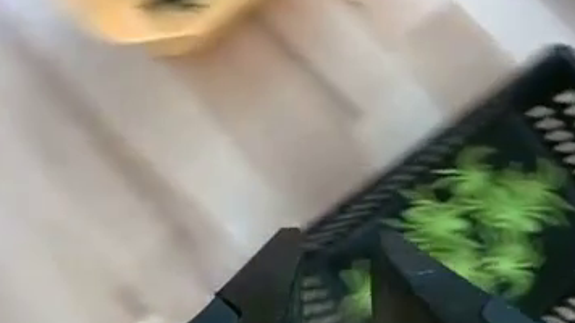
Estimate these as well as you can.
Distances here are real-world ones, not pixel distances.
How far is pixel <275, 181> away from pixel <0, 68>? Reply in plain English.
I'd say 16.1 cm.
Estimate how far from the lens pixel <412, 73> is. Reply in plain English.
I'd estimate 26.3 cm.
What's the 3D distance pixel <199, 141> to pixel <277, 2>? Reply in plain English.
About 8.2 cm apart.
Give me the range from the camera to pixel <183, 28>. Reply in plain English.
The camera is 26.9 cm from pixel <183, 28>.
How far from pixel <81, 141> is pixel <183, 28>? Reply in plain English.
They're about 8.0 cm apart.
Need depth of pixel <81, 141> from the camera. Reply in plain English.
I'd estimate 27.7 cm.
Give me the depth of pixel <275, 181>. Reply in plain English.
Its depth is about 26.5 cm.
Depth reading at pixel <0, 68>? Reply in plain English.
The depth is 28.4 cm.
